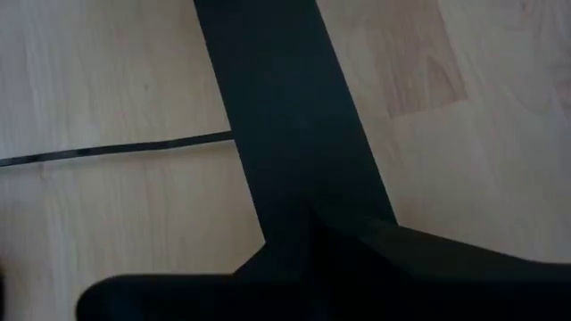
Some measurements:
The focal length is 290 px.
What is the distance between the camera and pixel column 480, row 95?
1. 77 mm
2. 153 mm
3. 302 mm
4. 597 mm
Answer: 2
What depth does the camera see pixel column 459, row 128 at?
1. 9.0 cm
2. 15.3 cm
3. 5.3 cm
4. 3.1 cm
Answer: 2
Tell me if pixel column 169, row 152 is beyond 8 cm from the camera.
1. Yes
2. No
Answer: 1
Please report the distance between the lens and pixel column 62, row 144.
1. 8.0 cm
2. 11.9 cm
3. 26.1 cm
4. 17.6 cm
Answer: 4
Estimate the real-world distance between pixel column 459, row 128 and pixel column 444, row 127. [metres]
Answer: 0.007 m
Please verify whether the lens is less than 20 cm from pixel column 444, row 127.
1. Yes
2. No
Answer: 1
